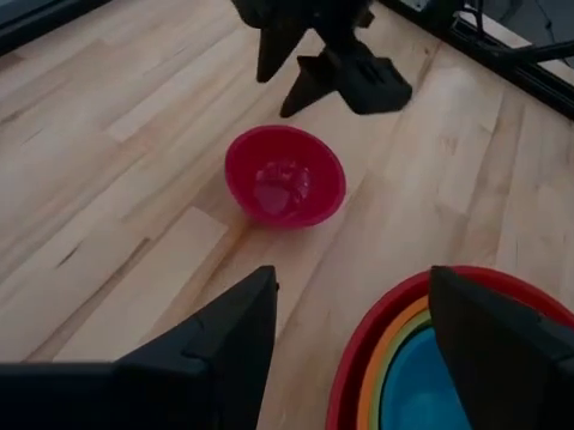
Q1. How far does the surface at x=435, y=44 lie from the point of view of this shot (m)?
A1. 0.652 m.

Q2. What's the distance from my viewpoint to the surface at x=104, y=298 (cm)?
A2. 32.2 cm.

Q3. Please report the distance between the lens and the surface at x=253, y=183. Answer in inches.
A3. 15.6 in.

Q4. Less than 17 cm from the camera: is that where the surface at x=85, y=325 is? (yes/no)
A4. No.

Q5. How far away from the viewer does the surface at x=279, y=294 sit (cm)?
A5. 35.7 cm.

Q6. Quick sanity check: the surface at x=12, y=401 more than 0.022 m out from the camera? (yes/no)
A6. Yes.

